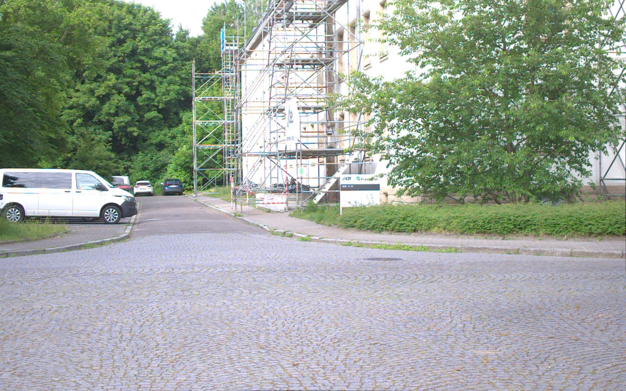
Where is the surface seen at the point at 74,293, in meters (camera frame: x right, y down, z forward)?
(-3.12, 1.34, 14.74)

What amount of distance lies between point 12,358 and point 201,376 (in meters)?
1.90

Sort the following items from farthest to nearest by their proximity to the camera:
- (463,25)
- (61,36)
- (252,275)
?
1. (61,36)
2. (463,25)
3. (252,275)

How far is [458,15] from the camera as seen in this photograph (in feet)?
107

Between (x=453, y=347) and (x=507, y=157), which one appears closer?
(x=453, y=347)

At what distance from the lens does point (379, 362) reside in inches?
365

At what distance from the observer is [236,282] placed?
16.1m

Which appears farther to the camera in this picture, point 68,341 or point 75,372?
point 68,341

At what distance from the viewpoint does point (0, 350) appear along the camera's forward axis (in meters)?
10.1

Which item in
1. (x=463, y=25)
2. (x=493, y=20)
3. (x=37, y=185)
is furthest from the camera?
(x=37, y=185)

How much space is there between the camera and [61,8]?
63957 mm

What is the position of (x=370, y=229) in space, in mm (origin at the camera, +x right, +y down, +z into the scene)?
(1580, 1000, 29830)

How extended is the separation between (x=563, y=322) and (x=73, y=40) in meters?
60.4

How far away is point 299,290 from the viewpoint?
49.7 ft

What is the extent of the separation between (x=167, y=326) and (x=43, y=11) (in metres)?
59.0

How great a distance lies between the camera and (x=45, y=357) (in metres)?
9.58

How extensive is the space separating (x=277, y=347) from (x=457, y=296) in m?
4.84

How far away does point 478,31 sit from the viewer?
2835cm

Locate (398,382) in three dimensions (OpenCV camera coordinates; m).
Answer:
(0.66, 1.42, 8.33)

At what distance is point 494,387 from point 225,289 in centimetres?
739

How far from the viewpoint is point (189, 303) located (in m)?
13.6

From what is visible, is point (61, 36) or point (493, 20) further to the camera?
point (61, 36)

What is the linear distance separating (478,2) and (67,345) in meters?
20.9
